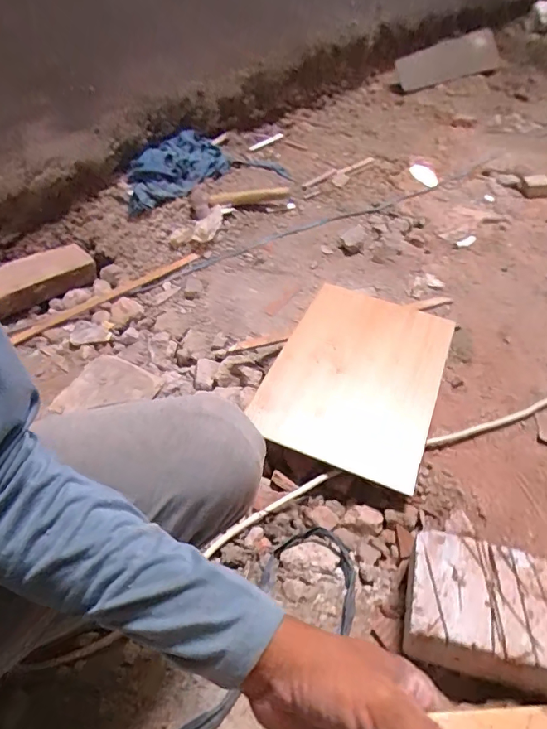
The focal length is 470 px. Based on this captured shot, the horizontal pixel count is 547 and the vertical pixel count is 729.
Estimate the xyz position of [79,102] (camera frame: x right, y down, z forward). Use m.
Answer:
(-0.453, -0.611, 1.097)

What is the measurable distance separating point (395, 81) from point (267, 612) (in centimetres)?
238.6

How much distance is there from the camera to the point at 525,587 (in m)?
0.509

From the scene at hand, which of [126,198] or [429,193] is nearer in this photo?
[126,198]

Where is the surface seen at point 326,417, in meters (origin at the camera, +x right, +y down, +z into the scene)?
(0.083, 0.083, 0.727)

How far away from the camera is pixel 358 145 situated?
1.633 meters

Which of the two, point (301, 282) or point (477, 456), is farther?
point (301, 282)

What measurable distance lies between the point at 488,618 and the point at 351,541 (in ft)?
0.622

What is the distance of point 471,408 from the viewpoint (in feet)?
2.551

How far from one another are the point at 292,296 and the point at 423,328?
29.0cm

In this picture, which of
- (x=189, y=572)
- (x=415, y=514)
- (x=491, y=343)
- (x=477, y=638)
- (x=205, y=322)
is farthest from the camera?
(x=205, y=322)

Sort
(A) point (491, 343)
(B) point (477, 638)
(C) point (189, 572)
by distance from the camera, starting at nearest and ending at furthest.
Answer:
(C) point (189, 572)
(B) point (477, 638)
(A) point (491, 343)

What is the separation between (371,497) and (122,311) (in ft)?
2.215

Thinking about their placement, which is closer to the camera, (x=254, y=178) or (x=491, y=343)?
(x=491, y=343)

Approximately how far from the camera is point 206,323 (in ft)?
3.245

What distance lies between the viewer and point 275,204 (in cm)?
125.4

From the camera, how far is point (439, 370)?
2.730 ft

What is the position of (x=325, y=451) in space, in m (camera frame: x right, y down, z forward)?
(0.075, 0.127, 0.685)

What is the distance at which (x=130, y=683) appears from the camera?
0.525 metres

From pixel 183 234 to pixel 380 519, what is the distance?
2.645 feet

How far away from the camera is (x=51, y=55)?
1.050 m

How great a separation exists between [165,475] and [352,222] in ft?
3.372

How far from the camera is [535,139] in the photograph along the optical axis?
1.618 metres
